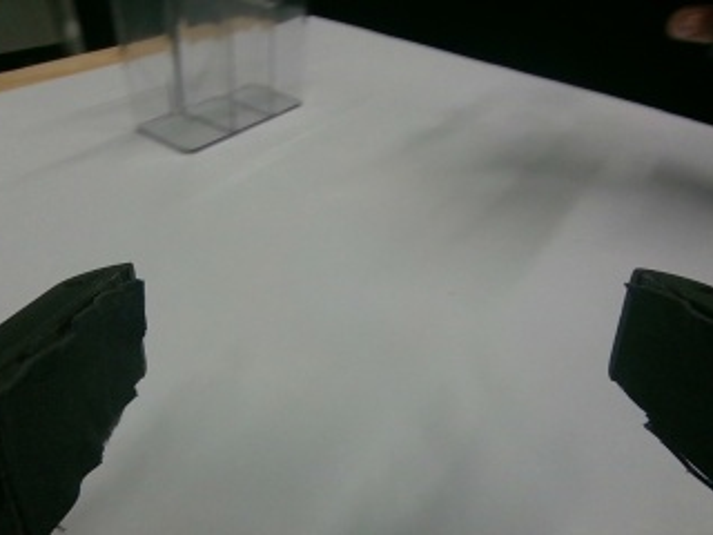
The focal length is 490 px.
(1) Depth estimate for point (43, 152), please.
[A] 0.175 m [B] 0.302 m [C] 0.101 m
Solution: B
(2) I want to know how far point (698, 373) is from the camera.
[A] 0.072 m [B] 0.117 m
Solution: A
(3) Work out how far the organizer near (217, 67) is from the camera's viewpoint.
[A] 0.207 m [B] 0.141 m [C] 0.305 m [D] 0.450 m
Solution: C
(4) From where this photo was taken, how far away is point (560, 123)?
[A] 1.637 m [B] 0.431 m [C] 0.840 m [D] 3.190 m
Solution: B
